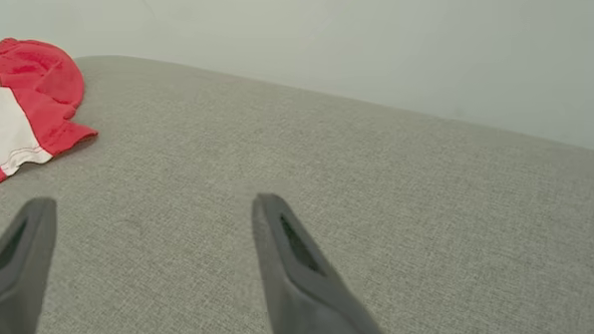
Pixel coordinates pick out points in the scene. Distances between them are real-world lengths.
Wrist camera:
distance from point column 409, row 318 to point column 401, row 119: 21.3cm
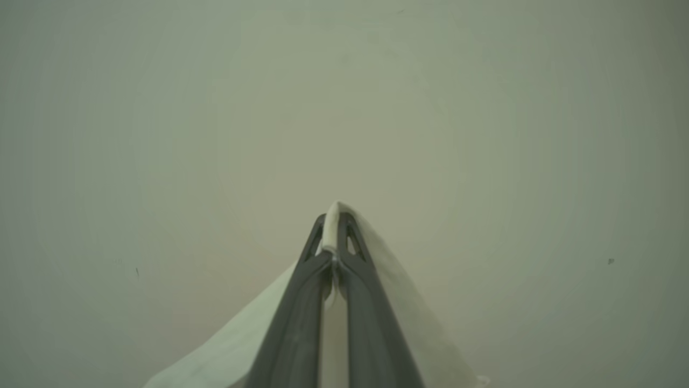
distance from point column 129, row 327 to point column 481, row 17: 64.8cm
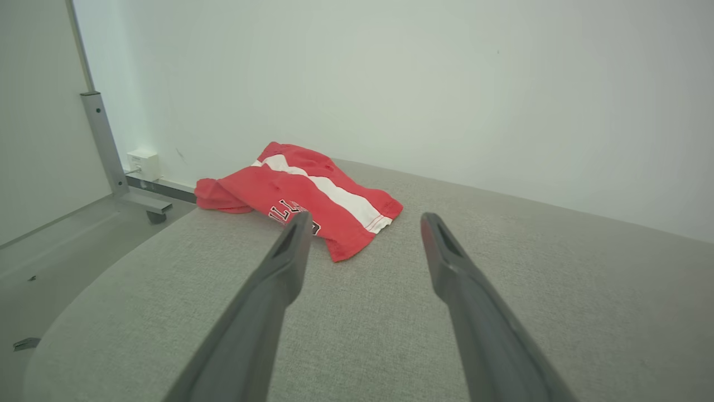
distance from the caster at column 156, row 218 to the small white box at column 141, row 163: 20.7cm
